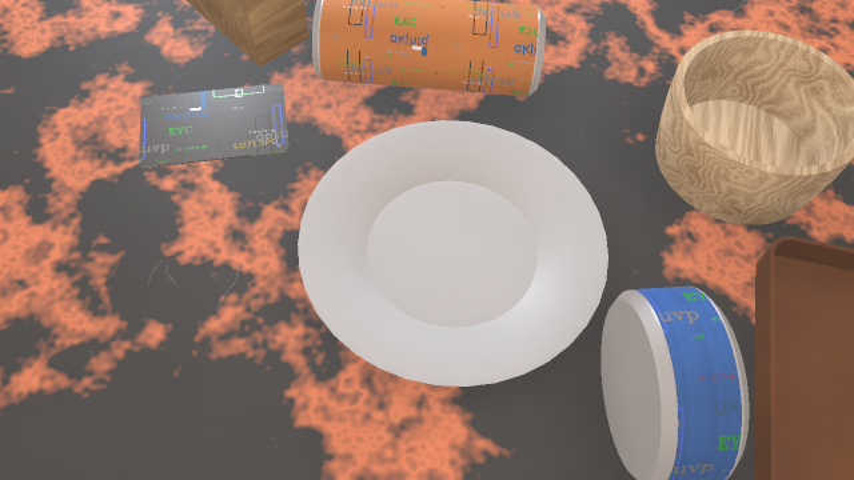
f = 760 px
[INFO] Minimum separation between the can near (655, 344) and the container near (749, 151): 0.084 m
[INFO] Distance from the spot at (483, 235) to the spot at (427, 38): 0.118 m
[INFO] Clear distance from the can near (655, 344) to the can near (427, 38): 0.152 m
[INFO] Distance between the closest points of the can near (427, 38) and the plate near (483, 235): 0.023 m
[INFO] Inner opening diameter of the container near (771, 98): 0.093 m
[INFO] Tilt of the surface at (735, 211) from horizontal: 82°
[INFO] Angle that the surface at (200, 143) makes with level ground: 0°
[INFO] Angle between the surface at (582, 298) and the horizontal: 13°
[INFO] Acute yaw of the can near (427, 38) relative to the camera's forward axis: 88°
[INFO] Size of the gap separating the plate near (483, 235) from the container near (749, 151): 0.052 m
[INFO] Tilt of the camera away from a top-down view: 32°
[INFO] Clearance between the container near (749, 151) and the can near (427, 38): 0.072 m
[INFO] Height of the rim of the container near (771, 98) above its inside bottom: 0.049 m
